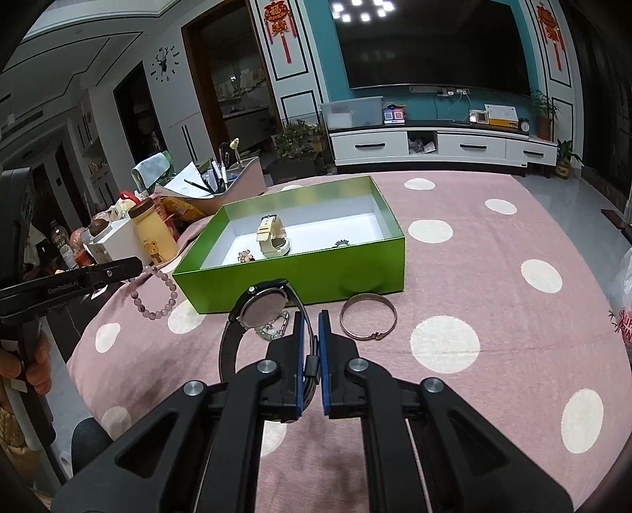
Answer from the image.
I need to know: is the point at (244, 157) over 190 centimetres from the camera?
Yes

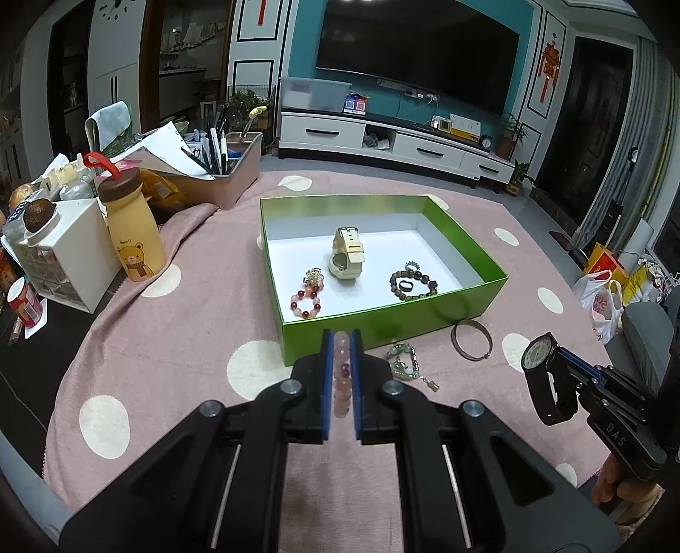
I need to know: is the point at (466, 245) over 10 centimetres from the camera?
Yes

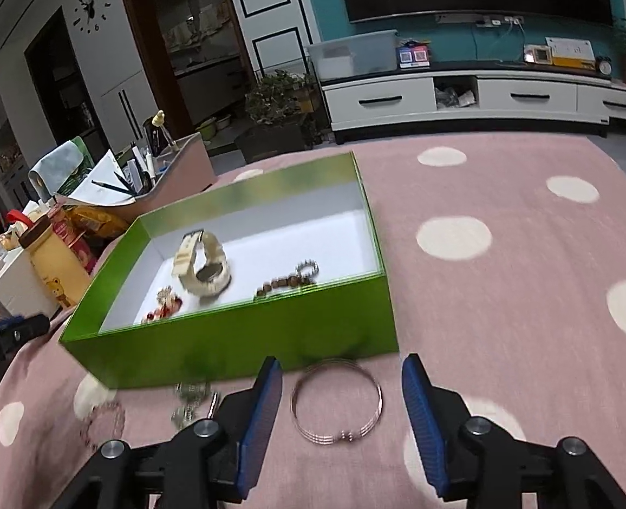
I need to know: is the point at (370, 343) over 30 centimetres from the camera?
No

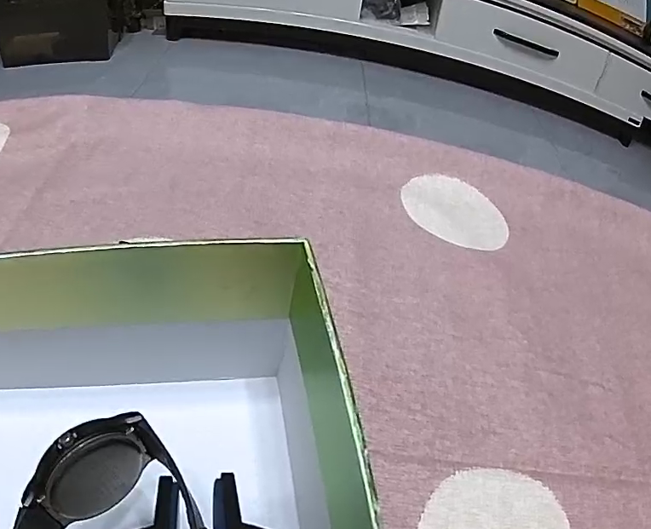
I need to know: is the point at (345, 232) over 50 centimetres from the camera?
No

